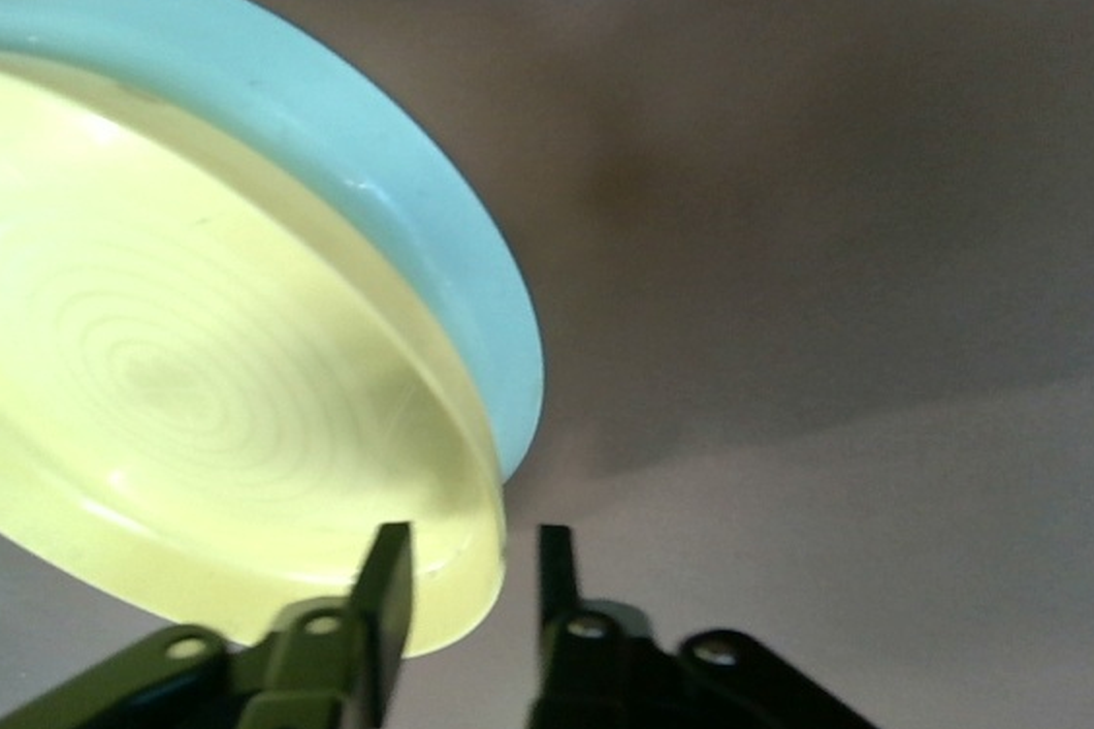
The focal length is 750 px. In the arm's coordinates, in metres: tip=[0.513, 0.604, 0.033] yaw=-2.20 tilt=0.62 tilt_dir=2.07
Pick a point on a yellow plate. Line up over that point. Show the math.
Yellow plate: at (175, 379)
Spot straight below the gripper: (487, 541)
Gap right in the image: about -0.079 m
Gap up in the image: about 0.024 m
Image right, in the arm's axes = (cos(yaw), sin(yaw)) = (cos(-2.20), sin(-2.20)) = (-0.589, -0.808)
Image up, in the arm's axes = (-sin(yaw), cos(yaw)) = (0.808, -0.589)
Move = gap right * image right + gap up * image up = -0.079 * (-0.589, -0.808) + 0.024 * (0.808, -0.589) = (0.066, 0.050) m
Target = tip + move = (0.513, 0.604) + (0.066, 0.050) = (0.579, 0.654) m
Distance to move = sqrt(0.066^2 + 0.050^2) = 0.083 m
Already lined up (within 0.02 m)? 0.083 >= 0.02, so no
